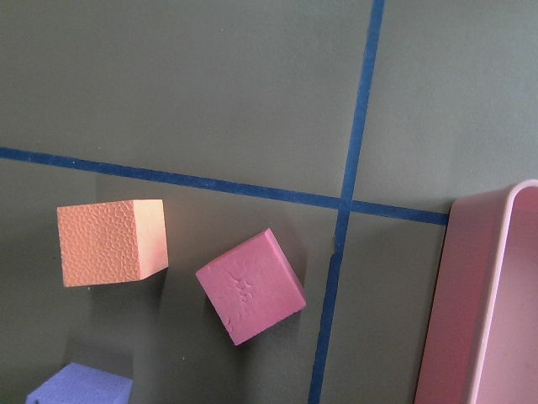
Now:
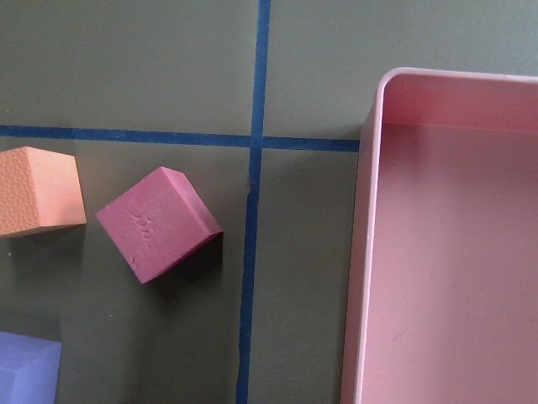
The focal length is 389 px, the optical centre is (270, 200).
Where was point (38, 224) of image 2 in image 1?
[138, 277]
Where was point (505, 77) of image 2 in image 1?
out of view
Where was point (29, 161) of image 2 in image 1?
[135, 215]
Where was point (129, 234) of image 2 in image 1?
[227, 296]
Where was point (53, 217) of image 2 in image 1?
[148, 267]
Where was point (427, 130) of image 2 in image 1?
[516, 212]
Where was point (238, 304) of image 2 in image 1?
[311, 361]
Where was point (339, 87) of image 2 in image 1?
[433, 160]
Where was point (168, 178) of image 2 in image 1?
[271, 245]
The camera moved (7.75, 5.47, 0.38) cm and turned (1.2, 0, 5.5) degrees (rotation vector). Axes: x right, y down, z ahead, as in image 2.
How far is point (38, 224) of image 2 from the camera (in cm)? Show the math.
In image 1: (138, 277)
Lens distortion: small
With the camera's turn undone = (138, 277) rotated by (-1.2, 0, -5.5) degrees = (146, 298)
Parallax in x = 146 - 38 = 108 px
Pixels from centre = 146 - 270 = -124 px
Depth = (focal length · move right - pixels from centre · move ahead) / parallax = (389 · 7.75 - (-124) · 0.38) / 108 = (3014.75 - (-47.12)) / 108 = 3061.87 / 108 = 28.4 cm
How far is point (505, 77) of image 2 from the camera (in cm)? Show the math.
In image 1: out of view, so can't triangulate
Estimated depth ≈ 22.2 cm
